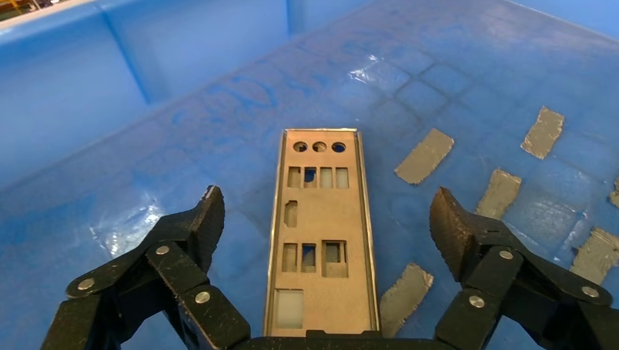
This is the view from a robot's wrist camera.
How far away from the viewer does the point at [494, 213] sit, in millimeters?
167
Distance of the point at [587, 121] relative to the point at [41, 331], in millimeters?
310
At what distance from the camera does the point at [195, 338] appear, in millimeters?
81
